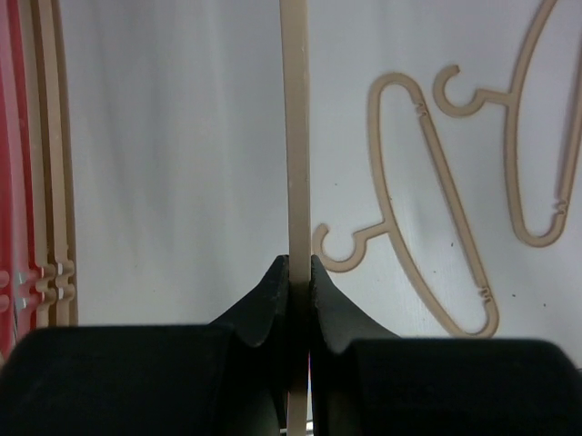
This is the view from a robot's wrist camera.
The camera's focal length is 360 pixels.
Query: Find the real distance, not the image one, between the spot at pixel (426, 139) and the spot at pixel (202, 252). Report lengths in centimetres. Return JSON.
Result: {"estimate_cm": 36.5}
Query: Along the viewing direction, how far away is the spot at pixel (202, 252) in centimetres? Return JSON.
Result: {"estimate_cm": 51.0}
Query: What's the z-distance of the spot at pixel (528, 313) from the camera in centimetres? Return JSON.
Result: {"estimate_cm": 52.7}
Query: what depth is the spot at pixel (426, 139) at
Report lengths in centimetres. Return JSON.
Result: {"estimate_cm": 52.1}
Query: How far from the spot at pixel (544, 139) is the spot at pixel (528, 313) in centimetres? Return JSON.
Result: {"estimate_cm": 26.3}
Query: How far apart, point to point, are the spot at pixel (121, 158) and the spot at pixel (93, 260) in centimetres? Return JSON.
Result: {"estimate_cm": 15.1}
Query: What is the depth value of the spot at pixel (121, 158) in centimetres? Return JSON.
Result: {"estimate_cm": 50.6}
